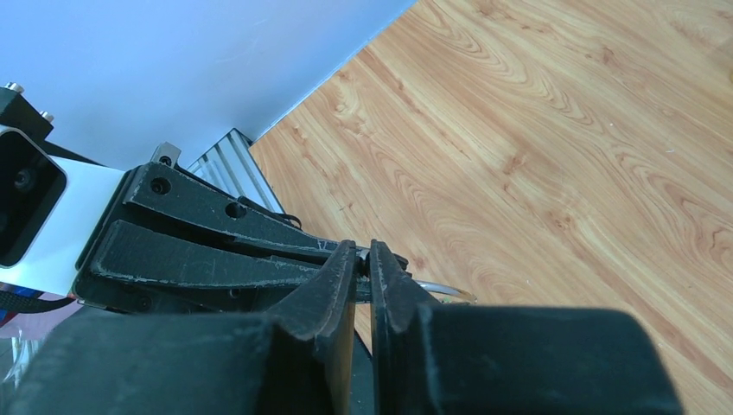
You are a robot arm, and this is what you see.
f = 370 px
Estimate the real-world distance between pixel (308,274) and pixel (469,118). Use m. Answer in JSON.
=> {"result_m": 0.413}
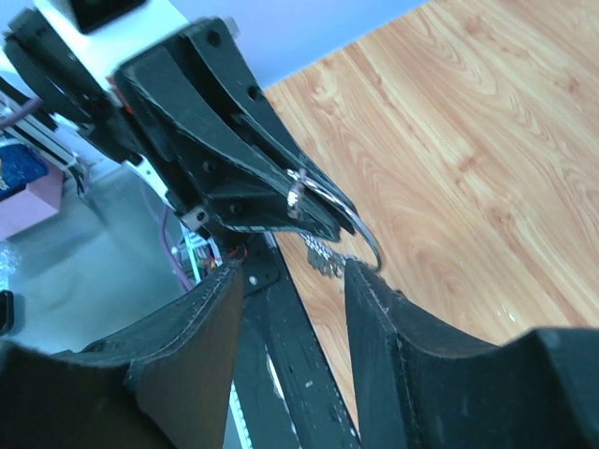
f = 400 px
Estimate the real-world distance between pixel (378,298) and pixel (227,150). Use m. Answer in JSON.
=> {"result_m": 0.114}
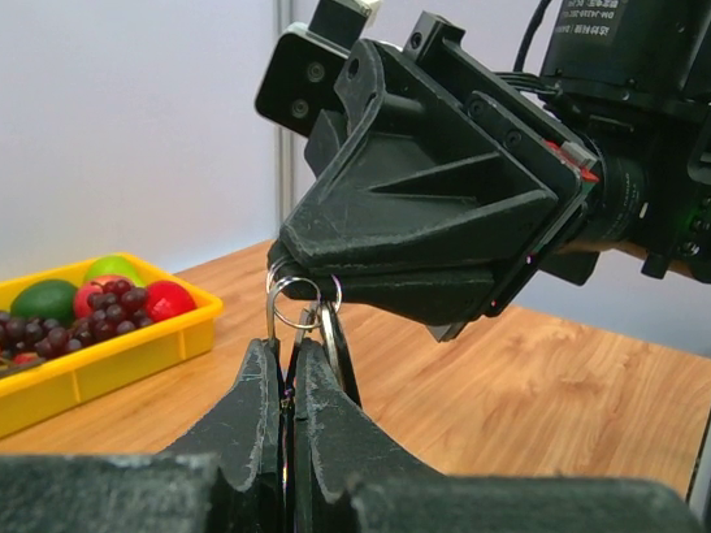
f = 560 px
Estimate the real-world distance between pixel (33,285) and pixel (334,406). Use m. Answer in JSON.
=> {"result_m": 0.691}
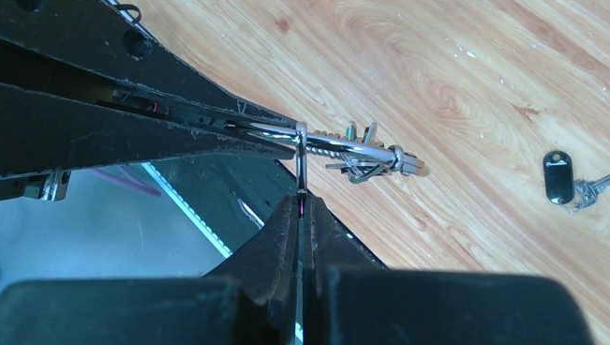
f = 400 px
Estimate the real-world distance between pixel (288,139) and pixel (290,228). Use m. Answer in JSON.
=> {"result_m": 0.058}
